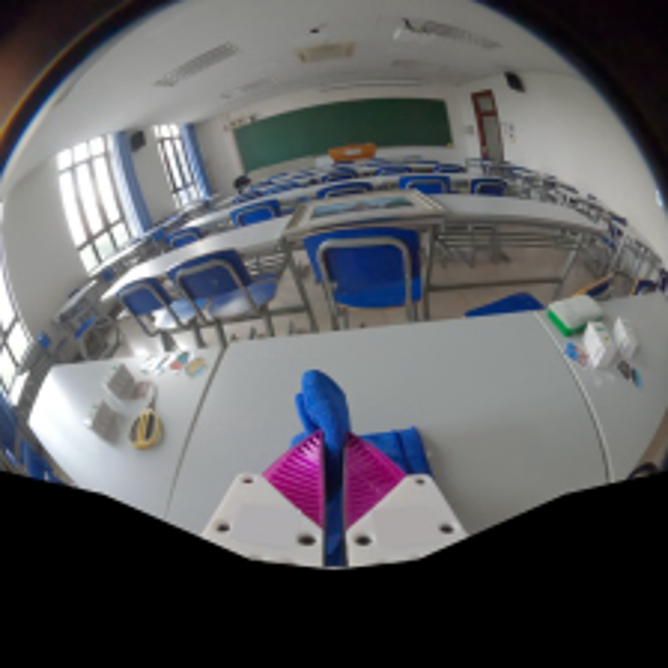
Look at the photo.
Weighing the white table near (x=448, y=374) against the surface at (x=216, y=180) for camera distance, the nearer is the white table near (x=448, y=374).
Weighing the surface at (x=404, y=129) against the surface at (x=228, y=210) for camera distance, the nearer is the surface at (x=228, y=210).
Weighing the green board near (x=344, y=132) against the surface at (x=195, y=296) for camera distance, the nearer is the surface at (x=195, y=296).
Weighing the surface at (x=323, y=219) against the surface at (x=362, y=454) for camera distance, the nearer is the surface at (x=362, y=454).
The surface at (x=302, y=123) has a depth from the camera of 4.8 meters.
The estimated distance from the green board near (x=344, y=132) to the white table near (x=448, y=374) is 6.9 meters.
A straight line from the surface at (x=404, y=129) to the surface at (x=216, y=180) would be 5.2 meters long.
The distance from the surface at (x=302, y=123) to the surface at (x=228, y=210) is 5.0 meters.
